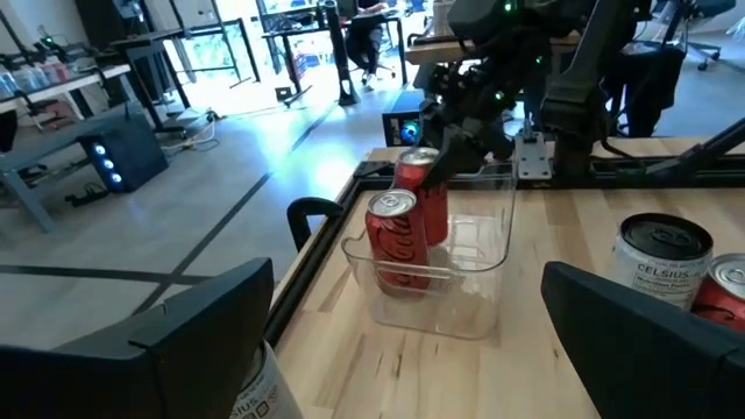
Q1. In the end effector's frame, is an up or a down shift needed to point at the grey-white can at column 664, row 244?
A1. Down

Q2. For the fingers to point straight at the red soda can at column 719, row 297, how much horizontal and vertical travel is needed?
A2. 23.2 centimetres right, 9.0 centimetres down

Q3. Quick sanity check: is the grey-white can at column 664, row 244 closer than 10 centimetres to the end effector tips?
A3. No

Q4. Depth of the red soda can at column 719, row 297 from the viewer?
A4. 26.4 centimetres

